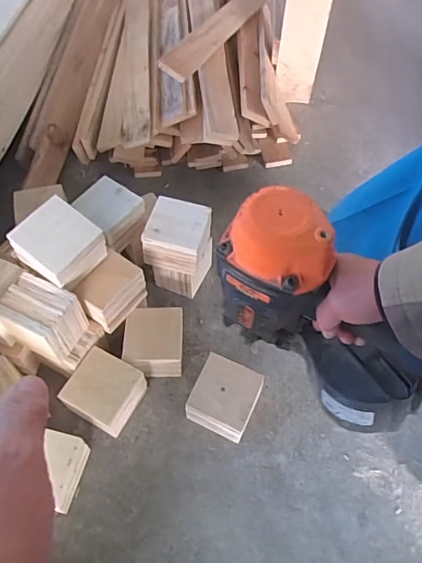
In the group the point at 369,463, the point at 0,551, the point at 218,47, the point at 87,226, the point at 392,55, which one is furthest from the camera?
the point at 392,55

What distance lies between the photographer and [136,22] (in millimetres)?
1029

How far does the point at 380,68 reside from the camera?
4.114ft

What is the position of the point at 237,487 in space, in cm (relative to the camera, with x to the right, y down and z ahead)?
(4.1, 31.4, 69.0)

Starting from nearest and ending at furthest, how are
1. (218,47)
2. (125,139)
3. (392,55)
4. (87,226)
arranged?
(87,226) → (125,139) → (218,47) → (392,55)

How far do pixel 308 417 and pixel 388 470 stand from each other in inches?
5.52

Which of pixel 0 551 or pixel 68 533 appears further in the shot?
pixel 68 533

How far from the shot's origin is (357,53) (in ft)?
4.078

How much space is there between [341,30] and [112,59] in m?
0.672

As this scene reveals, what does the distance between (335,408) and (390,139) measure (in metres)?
0.811

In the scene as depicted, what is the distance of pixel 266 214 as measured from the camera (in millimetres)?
445

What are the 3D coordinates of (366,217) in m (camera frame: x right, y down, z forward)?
(0.242, -0.099, 0.702)

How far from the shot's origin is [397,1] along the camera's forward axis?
1.367m

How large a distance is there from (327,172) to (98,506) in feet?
2.667

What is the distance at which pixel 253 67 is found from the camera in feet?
3.339

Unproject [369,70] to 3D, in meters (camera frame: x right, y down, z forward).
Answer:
(0.436, -0.578, 1.241)

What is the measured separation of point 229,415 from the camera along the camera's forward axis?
2.195ft

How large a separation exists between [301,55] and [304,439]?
82.4 cm

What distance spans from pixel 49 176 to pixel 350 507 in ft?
2.749

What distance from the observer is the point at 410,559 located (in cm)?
64.3

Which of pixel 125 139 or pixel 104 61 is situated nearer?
pixel 125 139

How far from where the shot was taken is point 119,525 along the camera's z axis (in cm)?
66.0

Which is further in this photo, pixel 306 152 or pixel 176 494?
pixel 306 152
